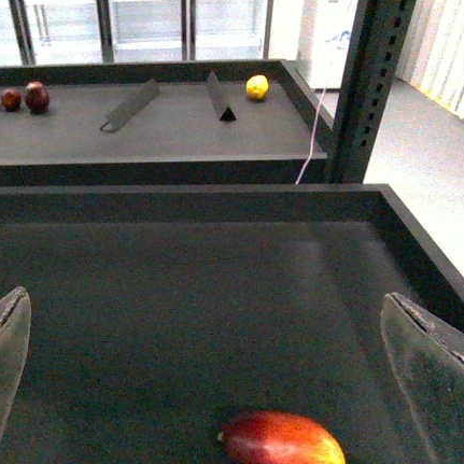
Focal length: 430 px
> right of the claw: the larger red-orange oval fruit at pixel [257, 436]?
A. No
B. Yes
B. Yes
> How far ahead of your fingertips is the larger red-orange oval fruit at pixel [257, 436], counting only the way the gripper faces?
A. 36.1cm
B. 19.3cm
B. 19.3cm
